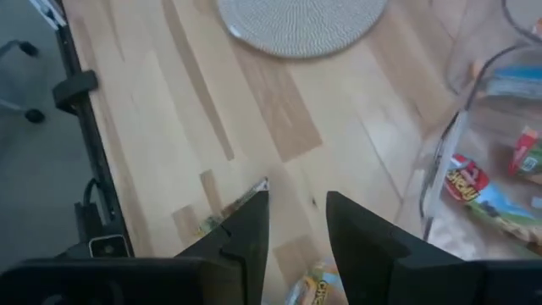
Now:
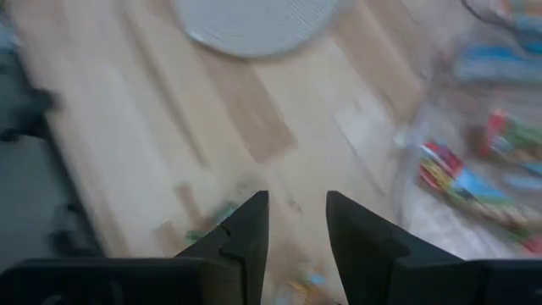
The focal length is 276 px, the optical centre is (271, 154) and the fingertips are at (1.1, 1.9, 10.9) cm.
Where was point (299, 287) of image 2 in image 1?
[313, 285]
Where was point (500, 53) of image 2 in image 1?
[535, 73]
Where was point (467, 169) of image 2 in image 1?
[493, 184]
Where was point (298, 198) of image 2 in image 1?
[318, 197]
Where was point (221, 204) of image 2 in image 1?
[243, 194]
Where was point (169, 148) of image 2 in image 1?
[198, 136]
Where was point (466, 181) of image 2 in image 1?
[490, 196]
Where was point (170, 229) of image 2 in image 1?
[191, 213]
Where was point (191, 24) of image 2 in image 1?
[231, 20]
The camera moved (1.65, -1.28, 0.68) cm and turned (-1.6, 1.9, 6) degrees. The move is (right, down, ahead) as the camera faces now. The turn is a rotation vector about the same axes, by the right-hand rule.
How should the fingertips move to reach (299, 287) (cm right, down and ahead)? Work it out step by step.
Match in image 1: (313, 285)
Lens distortion: small
Without the rotation = (313, 285) rotated by (1.6, -1.9, -6) degrees = (316, 271)
Disparity in x = 316 − 299 = 17 px
Pixels from centre = 316 − 271 = 45 px
Depth = (focal length × move right − pixels from centre × move ahead) ÷ disparity = (276 × 1.65 − 45 × 0.68) ÷ 17 = (455.4 − 30.6) ÷ 17 = 424.8 ÷ 17 = 25.0 cm
Right of the camera = (x − centre x) × depth ÷ focal length = (299 − 271) × 25.0 ÷ 276 = 2.5 cm
Down from the camera = (y − centre y) × depth ÷ focal length = (287 − 154) × 25.0 ÷ 276 = 12.0 cm
From the fingertips = (right, down, depth) − fingertips = (2.5, 12.0, 25.0) − (1.1, 1.9, 10.9) = (1.4, 10.1, 14.1) cm
Is that point where the fingertips would close? no
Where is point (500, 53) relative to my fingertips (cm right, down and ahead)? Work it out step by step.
Match in image 1: (535, 73)
Lens distortion: small
Without the rotation = (535, 73) rotated by (1.6, -1.9, -6) degrees = (511, 41)
Disparity in y = 41 − 53 = -12 px
Pixels from centre = 41 − 154 = -113 px
Depth = (focal length × move down − pixels from centre × move ahead) ÷ disparity = (276 × (-1.28) − (-113) × 0.68) ÷ (-12) = (-353.28 − (-76.84)) ÷ (-12) = -276.44 ÷ (-12) = 23.0 cm
Right of the camera ≈ 19.3 cm
Down from the camera ≈ -8.5 cm
From the fingertips = (right, down, depth) − fingertips = (19.3, -8.5, 23.0) − (1.1, 1.9, 10.9) = (18.2, -10.4, 12.1) cm
Is that point where the fingertips would close? no
